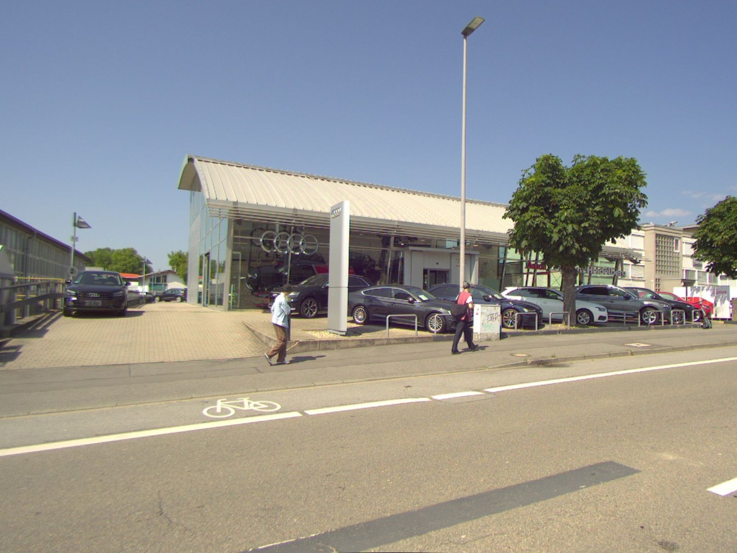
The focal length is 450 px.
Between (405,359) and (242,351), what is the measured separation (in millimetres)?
4013

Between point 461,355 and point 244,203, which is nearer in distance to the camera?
point 461,355

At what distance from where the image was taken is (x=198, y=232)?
98.6 ft

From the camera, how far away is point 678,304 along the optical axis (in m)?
21.4

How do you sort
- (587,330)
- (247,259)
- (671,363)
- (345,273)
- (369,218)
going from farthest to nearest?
(247,259)
(369,218)
(587,330)
(345,273)
(671,363)

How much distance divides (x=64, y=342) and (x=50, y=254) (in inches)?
1020

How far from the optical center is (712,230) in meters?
23.4

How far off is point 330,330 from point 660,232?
154 feet

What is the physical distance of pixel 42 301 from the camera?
56.1ft

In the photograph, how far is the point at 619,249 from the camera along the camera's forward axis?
29.2m

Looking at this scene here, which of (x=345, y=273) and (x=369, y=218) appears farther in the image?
(x=369, y=218)

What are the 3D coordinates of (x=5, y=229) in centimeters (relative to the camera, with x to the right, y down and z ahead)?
(-1742, -216, 2288)

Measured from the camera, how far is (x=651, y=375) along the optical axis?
790 cm

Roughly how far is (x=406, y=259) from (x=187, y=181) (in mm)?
23635

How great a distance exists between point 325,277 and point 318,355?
3.71m

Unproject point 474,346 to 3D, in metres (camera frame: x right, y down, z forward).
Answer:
(2.75, 1.76, 11.65)

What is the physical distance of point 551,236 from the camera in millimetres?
15266

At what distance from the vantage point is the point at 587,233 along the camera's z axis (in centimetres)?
1572

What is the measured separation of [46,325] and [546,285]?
17.6 metres

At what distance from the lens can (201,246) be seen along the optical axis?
27169 millimetres

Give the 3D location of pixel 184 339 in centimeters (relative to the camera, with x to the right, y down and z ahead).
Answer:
(-485, 161, 1225)

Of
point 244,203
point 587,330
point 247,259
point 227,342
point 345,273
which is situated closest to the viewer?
point 227,342
